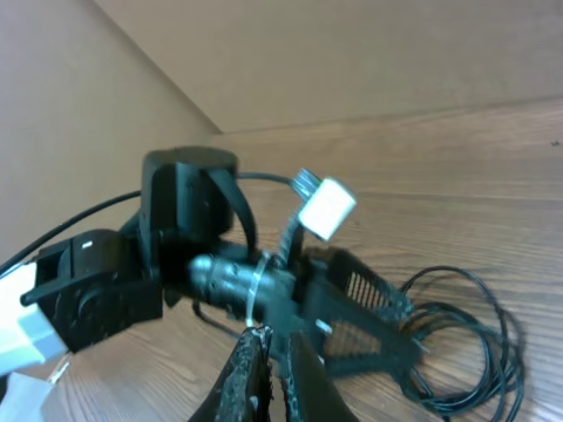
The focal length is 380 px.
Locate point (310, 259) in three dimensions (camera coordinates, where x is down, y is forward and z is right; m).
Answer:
(0.038, 0.295, 0.022)

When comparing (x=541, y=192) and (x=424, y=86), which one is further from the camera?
(x=424, y=86)

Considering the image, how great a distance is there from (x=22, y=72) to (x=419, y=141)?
0.84 meters

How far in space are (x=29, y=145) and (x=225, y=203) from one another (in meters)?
0.78

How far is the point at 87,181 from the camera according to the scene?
934 millimetres

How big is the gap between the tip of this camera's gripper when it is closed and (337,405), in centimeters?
3.6

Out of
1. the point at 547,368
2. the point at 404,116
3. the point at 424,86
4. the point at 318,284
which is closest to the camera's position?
the point at 318,284

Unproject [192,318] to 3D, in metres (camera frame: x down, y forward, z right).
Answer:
(0.200, 0.710, -0.165)

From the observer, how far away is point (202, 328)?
67.6 centimetres

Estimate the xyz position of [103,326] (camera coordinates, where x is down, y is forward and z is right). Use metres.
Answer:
(0.082, 0.269, -0.126)

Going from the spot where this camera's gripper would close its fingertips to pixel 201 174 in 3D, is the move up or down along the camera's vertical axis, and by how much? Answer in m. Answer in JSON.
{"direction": "up", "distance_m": 0.060}

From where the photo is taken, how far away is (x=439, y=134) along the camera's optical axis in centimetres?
58.6

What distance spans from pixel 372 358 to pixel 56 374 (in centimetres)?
95.0

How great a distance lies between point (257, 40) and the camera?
2.239 ft

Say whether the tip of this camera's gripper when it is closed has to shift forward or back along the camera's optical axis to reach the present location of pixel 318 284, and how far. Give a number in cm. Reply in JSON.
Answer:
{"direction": "forward", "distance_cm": 13.9}

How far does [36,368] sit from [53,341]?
0.80 metres

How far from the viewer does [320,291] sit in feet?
0.76

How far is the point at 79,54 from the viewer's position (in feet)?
2.93

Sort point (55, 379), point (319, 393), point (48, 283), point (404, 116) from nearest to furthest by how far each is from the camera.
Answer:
point (319, 393) < point (48, 283) < point (404, 116) < point (55, 379)

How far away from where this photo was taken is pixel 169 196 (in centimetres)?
27.1

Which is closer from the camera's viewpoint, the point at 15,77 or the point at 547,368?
the point at 547,368

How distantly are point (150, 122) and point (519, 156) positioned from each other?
864mm

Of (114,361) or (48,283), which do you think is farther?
(114,361)

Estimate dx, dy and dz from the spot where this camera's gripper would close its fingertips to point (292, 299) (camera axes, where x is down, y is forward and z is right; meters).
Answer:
(0.025, 0.163, 0.007)

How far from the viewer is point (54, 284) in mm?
257

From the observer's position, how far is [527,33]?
1.455ft

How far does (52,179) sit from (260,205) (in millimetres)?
510
